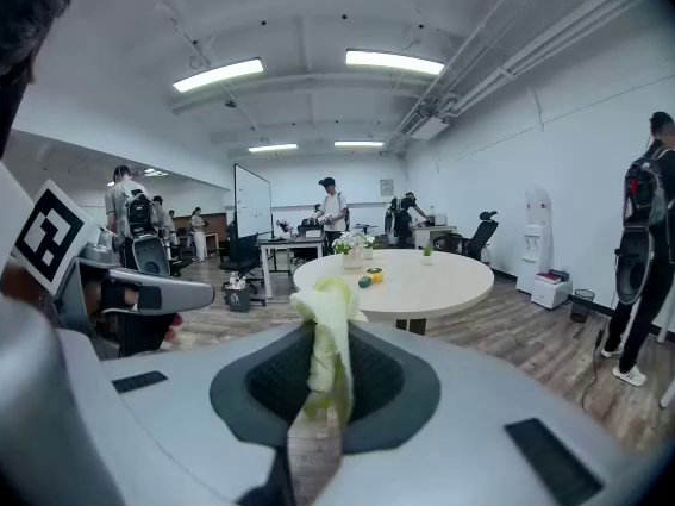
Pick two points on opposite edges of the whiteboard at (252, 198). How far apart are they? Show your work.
Physical size ≈ 91.8 cm
Endpoints: (252, 172), (254, 233)
Size in pixels = √((254 - 252)² + (233 - 172)²) = 61 px
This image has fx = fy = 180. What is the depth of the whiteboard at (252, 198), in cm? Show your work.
Depth = focal length × physical size / size in pixels = 180 × 91.8 / 61 = 270.9 cm
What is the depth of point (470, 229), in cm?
300.9
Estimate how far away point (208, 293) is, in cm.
13.0
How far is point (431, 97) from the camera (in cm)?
280.1
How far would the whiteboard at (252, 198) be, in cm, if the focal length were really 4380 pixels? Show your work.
Depth = focal length × physical size / size in pixels = 4380 × 91.8 / 61 = 6591.5 cm
